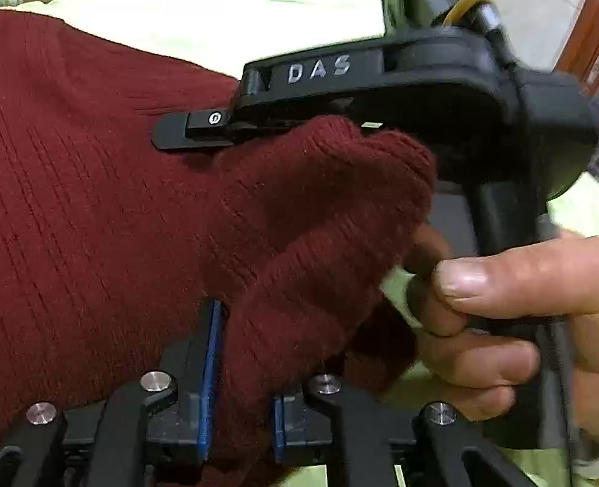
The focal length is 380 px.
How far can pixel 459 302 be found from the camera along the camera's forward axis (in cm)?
9.6

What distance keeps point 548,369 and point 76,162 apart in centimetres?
19.0

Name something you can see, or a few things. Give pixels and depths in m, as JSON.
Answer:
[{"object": "light green bed sheet", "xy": [186, 18], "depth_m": 0.296}, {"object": "dark red ribbed knit sweater", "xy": [3, 201], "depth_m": 0.111}]

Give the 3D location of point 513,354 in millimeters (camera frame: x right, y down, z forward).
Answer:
(67, 35, 100)

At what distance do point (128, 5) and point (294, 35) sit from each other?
0.17 m

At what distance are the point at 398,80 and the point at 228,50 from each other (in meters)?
0.24

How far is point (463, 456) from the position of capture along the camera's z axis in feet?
0.20

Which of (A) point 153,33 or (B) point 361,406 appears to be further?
(A) point 153,33

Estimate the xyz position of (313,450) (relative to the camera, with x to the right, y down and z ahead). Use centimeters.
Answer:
(0.4, 4.3, 7.0)

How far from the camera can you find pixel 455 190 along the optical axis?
0.375 feet

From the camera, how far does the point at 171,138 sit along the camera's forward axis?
15.1 cm

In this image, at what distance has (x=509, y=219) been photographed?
10.6cm

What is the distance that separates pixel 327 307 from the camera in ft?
0.30

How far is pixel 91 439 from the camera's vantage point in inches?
2.39

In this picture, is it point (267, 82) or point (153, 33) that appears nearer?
point (267, 82)

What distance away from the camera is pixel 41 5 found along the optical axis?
246mm

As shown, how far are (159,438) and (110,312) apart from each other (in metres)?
0.06

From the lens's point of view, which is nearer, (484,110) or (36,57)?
(484,110)
